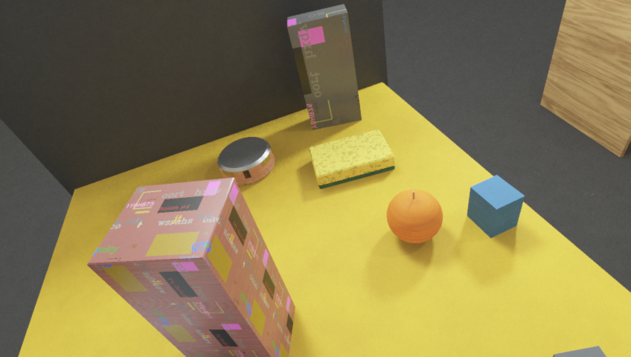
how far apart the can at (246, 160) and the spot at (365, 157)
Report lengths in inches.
6.9 inches.
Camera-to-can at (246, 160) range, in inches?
20.6 inches.
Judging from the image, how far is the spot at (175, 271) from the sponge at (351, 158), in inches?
12.7 inches.
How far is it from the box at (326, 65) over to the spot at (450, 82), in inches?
63.5 inches.
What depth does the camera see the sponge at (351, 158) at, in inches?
19.4 inches.
